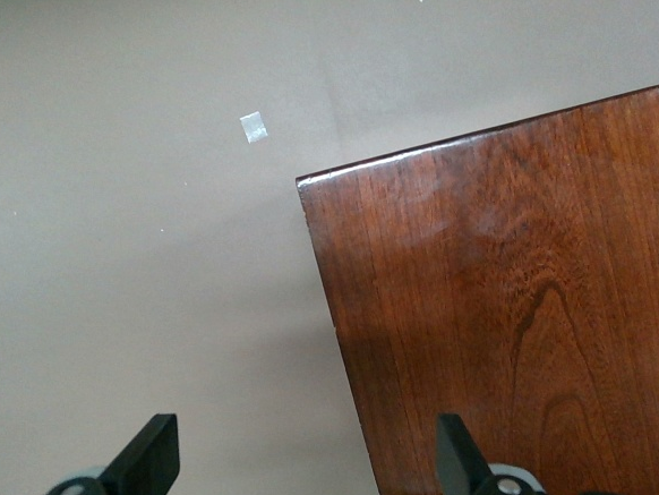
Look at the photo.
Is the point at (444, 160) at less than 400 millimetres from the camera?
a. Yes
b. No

a. Yes

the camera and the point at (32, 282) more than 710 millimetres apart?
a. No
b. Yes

a. No

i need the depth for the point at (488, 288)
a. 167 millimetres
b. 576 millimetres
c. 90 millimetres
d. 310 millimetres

d. 310 millimetres

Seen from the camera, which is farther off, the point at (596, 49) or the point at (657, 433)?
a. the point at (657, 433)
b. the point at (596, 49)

b. the point at (596, 49)

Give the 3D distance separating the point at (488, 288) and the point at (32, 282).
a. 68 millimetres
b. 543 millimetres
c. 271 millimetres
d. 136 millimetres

b. 543 millimetres

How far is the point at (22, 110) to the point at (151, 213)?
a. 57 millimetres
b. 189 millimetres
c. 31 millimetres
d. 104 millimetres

b. 189 millimetres

